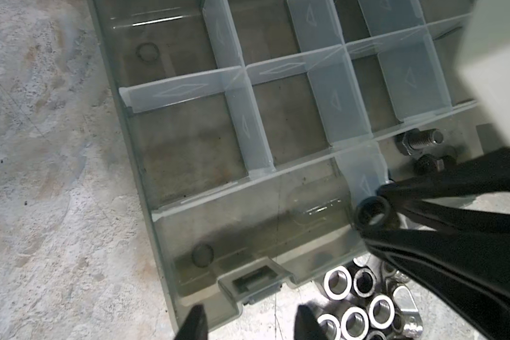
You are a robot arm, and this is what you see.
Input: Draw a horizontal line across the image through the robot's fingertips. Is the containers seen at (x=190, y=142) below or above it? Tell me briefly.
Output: In the image, the containers seen at (x=190, y=142) is above the robot's fingertips.
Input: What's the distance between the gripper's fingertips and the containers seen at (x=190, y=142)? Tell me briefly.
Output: Looks like 0.16 meters.
